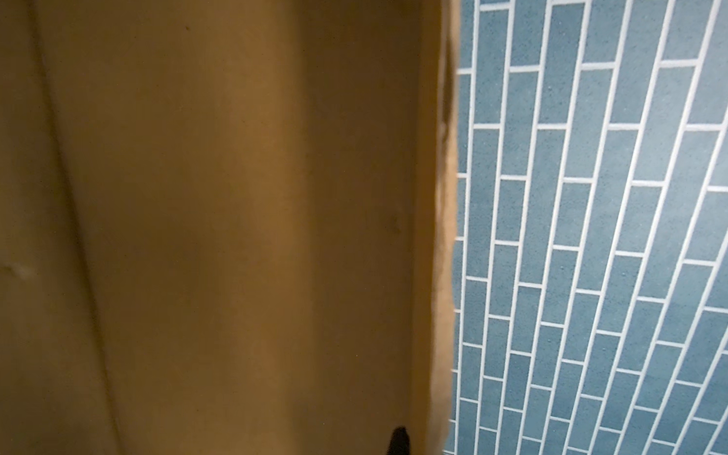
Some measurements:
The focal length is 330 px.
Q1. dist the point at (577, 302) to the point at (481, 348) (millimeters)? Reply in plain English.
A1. Around 177 mm.

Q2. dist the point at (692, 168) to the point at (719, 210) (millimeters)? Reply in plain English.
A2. Around 63 mm.

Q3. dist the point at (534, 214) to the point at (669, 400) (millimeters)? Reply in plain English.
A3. Around 367 mm.

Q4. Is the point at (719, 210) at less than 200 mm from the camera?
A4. no

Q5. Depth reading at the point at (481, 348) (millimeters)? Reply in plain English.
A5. Roughly 552 mm.

